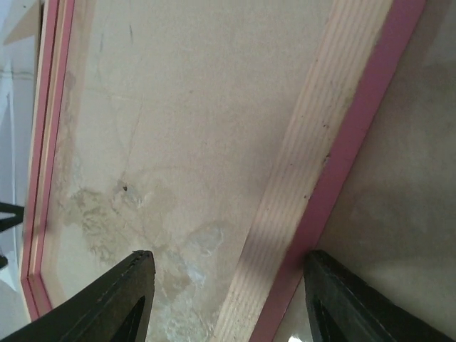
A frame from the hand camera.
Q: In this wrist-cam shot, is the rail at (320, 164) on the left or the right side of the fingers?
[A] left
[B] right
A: [B]
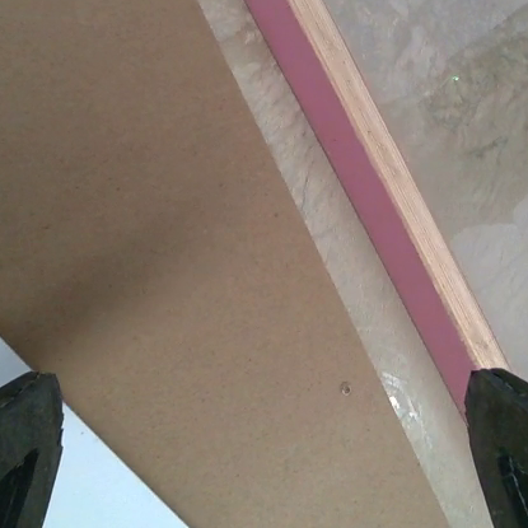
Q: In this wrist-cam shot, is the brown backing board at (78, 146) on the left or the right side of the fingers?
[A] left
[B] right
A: [A]
